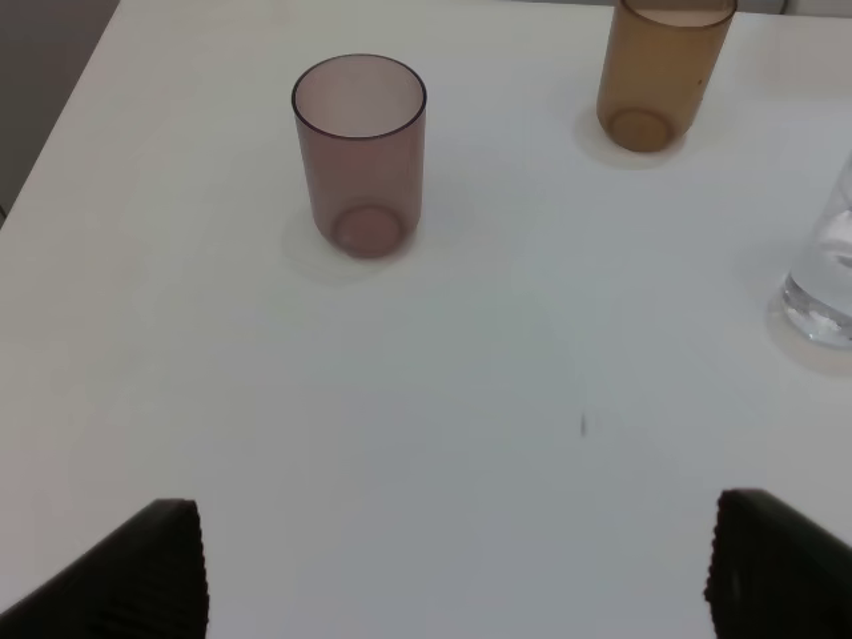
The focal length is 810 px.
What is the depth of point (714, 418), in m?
0.384
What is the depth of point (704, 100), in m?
0.542
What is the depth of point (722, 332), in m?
0.417
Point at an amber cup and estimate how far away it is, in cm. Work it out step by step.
Location: (667, 43)
Opposite edges: (606, 61), (708, 80)
Apparent size = √((708 − 606)² + (80 − 61)²) = 104 px
Actual size ≈ 5.9 cm
Distance from the camera = focal length × actual size ÷ apparent size = 810 × 5.9 ÷ 104 = 46.0 cm
